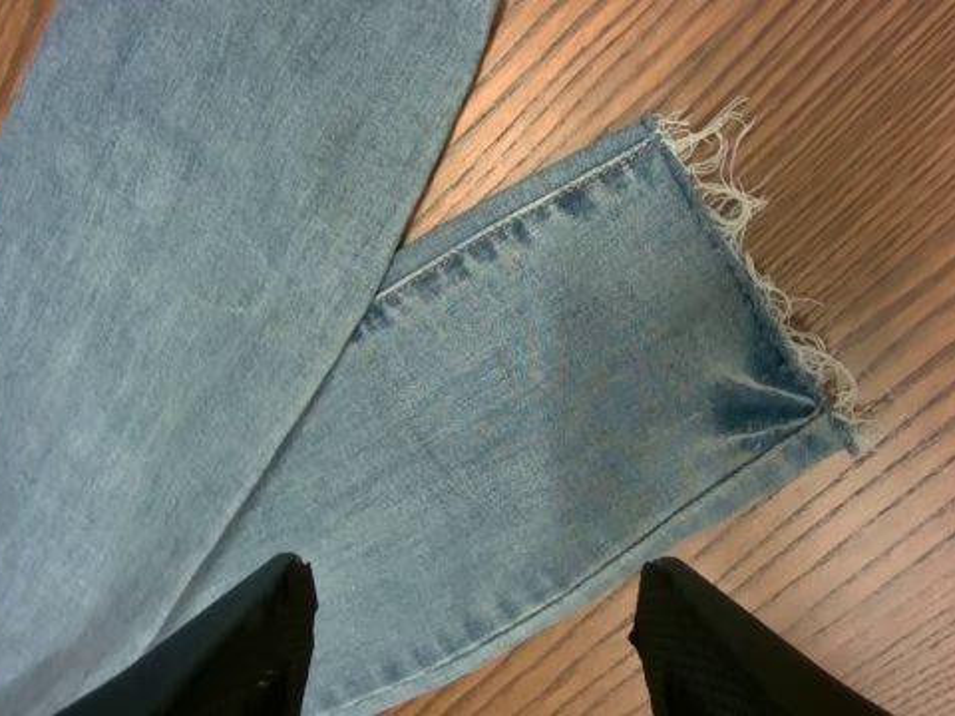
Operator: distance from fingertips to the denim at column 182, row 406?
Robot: 210 mm in a straight line.
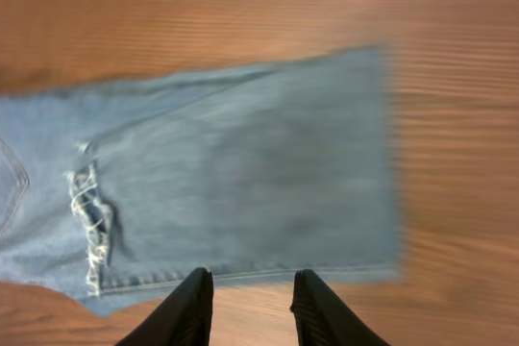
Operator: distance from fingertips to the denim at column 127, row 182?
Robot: 263 mm in a straight line.
